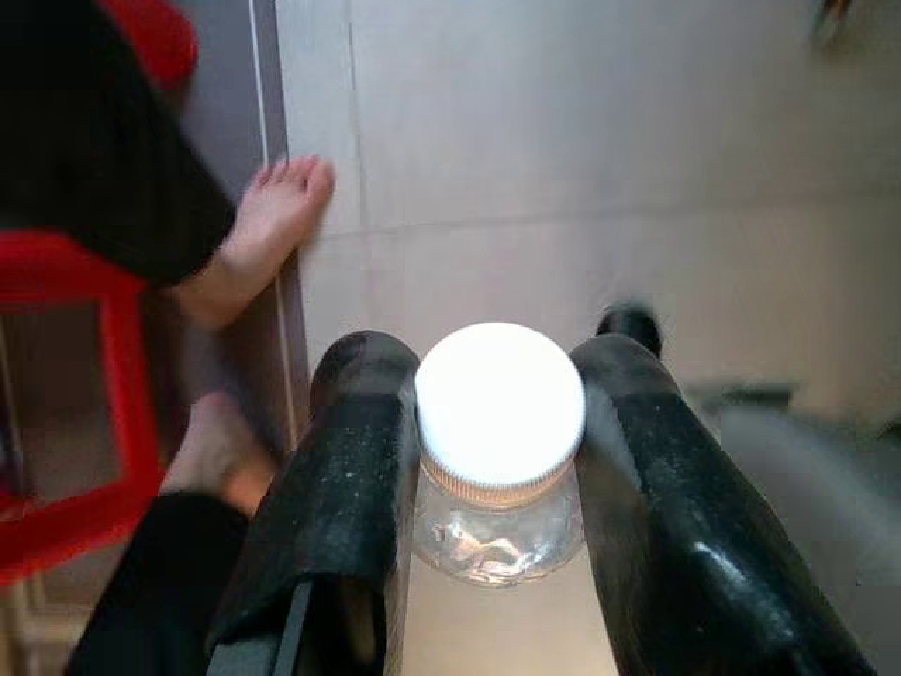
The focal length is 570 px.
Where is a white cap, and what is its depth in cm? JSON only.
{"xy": [499, 390], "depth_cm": 8.7}
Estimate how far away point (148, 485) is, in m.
0.651
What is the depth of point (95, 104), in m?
0.295
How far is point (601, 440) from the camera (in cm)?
7.7
